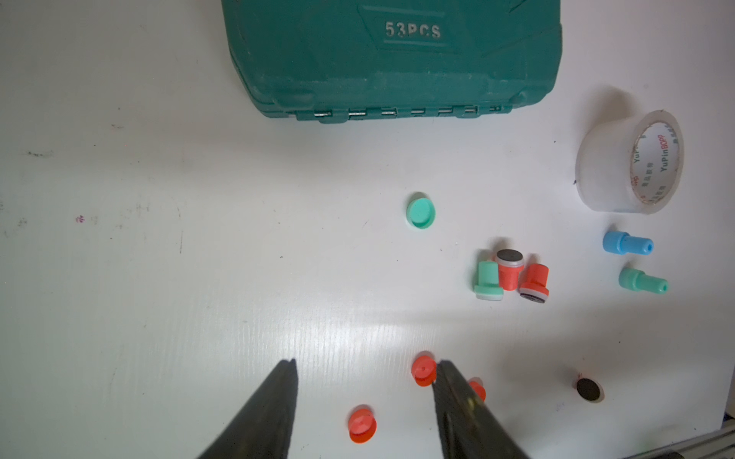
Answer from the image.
Which appears later when sweeping across the photo from left to right, the tape roll @ <631, 150> or the green cap @ <419, 212>? The tape roll.
If a robot used the tape roll @ <631, 150>'s position as its estimate of where the green cap @ <419, 212> is, which way would that estimate be off in the image, right or left? Right.
